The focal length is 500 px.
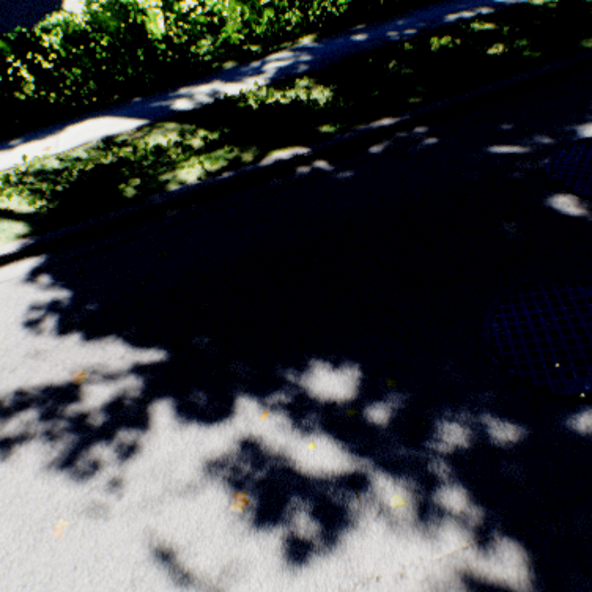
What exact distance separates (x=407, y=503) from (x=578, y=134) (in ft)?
13.9

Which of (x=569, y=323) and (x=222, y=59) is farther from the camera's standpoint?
(x=222, y=59)

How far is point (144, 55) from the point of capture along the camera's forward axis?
8.10m

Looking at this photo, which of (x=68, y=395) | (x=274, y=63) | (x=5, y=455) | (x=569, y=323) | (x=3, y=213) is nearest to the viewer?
(x=569, y=323)

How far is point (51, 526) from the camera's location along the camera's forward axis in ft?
11.3

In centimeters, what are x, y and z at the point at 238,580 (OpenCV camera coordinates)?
(-32, 163, 291)

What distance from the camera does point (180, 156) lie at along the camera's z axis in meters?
6.41

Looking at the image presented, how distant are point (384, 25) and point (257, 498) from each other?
7488 millimetres

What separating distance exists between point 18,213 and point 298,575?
5.49 meters

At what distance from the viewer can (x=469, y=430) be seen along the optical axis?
317 centimetres

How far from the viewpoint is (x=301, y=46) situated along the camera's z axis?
319 inches

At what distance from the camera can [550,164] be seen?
4820mm

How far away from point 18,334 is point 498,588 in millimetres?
4504

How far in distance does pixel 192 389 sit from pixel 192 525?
3.42 ft

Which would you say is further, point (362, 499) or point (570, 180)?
point (570, 180)

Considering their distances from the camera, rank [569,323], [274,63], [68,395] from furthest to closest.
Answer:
[274,63]
[68,395]
[569,323]

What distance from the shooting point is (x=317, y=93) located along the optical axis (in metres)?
6.78

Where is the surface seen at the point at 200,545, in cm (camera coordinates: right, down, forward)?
(-57, 152, 311)

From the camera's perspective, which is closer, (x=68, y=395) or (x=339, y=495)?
(x=339, y=495)

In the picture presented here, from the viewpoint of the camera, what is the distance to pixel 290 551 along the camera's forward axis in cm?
294

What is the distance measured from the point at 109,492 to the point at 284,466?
123 cm

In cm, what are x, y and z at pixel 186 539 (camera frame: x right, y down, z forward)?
(-66, 150, 316)

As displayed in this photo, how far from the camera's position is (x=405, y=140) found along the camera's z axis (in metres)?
5.72
